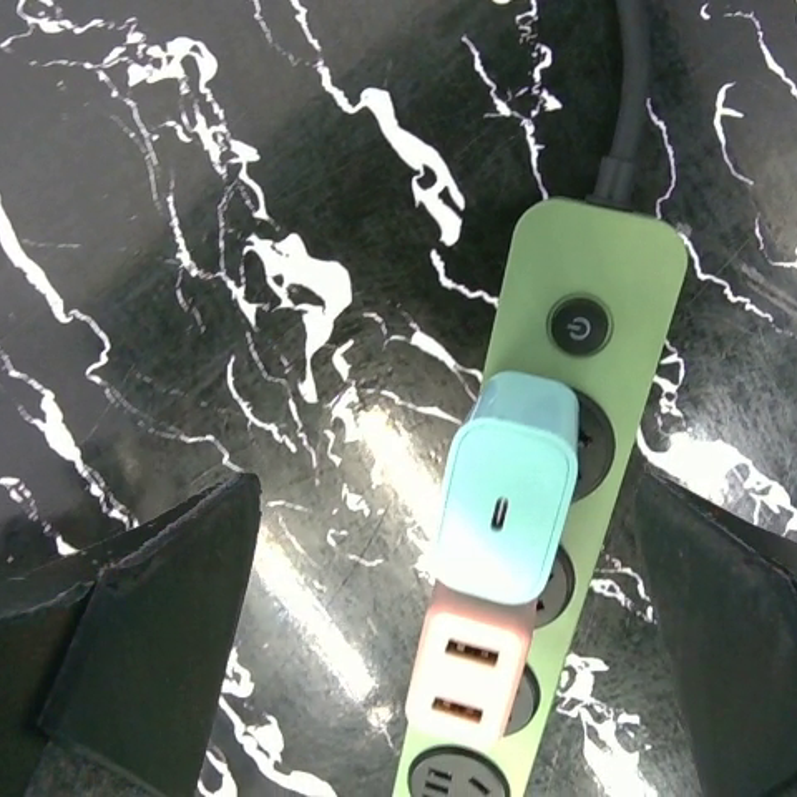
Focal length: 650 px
Operator: Would a leftward swipe starting at the socket, as seen by the camera, head toward the pink adapter?
Robot: Yes
Operator: Does nudging the socket toward the left edge of the picture mean closing in on the pink adapter sideways?
Robot: Yes
